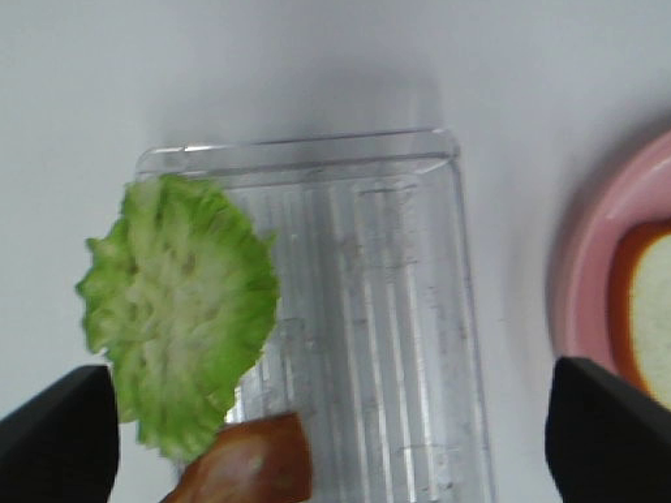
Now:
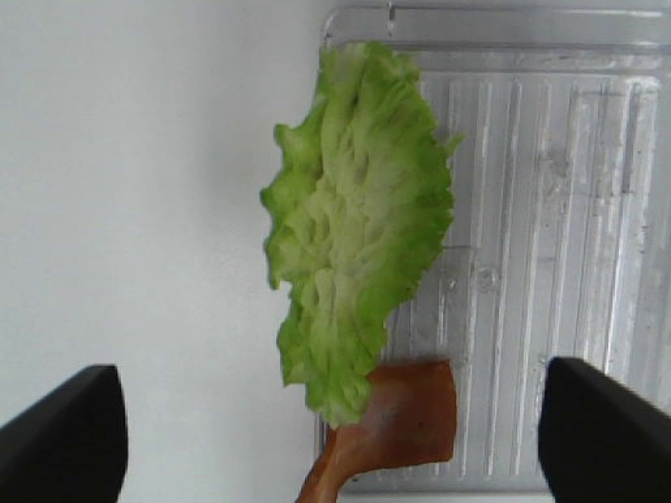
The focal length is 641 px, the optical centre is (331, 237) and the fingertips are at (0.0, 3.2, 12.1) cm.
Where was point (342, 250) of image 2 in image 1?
[175, 328]
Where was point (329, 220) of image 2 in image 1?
[153, 303]
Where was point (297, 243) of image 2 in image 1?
[117, 321]
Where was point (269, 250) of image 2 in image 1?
[87, 327]
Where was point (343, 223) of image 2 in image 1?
[172, 306]
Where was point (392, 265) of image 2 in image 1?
[234, 337]
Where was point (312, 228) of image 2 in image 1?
[132, 310]
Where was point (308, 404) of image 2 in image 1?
[140, 445]
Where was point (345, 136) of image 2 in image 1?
[160, 241]
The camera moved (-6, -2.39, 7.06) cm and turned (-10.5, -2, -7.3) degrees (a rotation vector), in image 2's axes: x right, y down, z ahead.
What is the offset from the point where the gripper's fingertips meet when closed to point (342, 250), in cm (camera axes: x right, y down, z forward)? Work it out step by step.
Match in image 1: (175, 328)
Lens distortion: small
Without the rotation = (175, 328) rotated by (10.5, 2, 7.3) degrees = (197, 191)
Shift in x = 197 - 342 = -145 px
Pixels from centre = 197 - 331 = -134 px
Depth = (focal length * move right - pixels from centre * move ahead) / shift = (641 * (-6) - (-134) * 7.06) / (-145) = (-3846 - (-946.04)) / (-145) = -2899.96 / (-145) = 20.0 cm
Right of the camera = (x - centre x) * depth / focal length = (342 - 331) * 20.0 / 641 = 0.3 cm
Down from the camera = (y - centre y) * depth / focal length = (250 - 237) * 20.0 / 641 = 0.4 cm
From the fingertips = (right, down, depth) - fingertips = (0.3, 0.4, 20.0) - (0.0, 3.2, 12.1) = (0.3, -2.8, 7.9) cm
Would closing now pinch that exact spot? no
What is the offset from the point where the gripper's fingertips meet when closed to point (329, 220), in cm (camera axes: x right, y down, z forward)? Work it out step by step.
Match in image 1: (153, 303)
Lens distortion: small
Without the rotation = (153, 303) rotated by (10.5, 2, 7.3) degrees = (177, 164)
Shift in x = 177 - 329 = -152 px
Pixels from centre = 177 - 331 = -154 px
Depth = (focal length * move right - pixels from centre * move ahead) / shift = (641 * (-6) - (-154) * 7.06) / (-152) = (-3846 - (-1087.24)) / (-152) = -2758.76 / (-152) = 18.1 cm
Right of the camera = (x - centre x) * depth / focal length = (329 - 331) * 18.1 / 641 = -0.1 cm
Down from the camera = (y - centre y) * depth / focal length = (220 - 237) * 18.1 / 641 = -0.5 cm
From the fingertips = (right, down, depth) - fingertips = (-0.1, -0.5, 18.1) - (0.0, 3.2, 12.1) = (-0.1, -3.7, 6.0) cm
Would closing now pinch that exact spot? no
